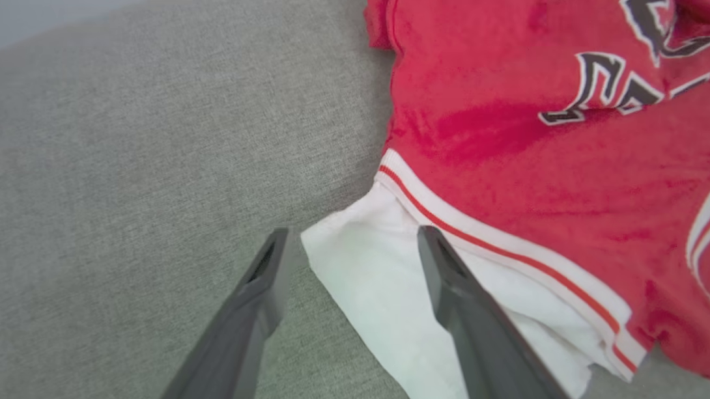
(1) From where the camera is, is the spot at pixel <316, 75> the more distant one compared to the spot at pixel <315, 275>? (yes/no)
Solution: yes
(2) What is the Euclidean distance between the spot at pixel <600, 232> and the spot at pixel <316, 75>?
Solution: Just about 193 mm.
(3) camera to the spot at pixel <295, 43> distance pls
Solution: The depth is 218 mm.
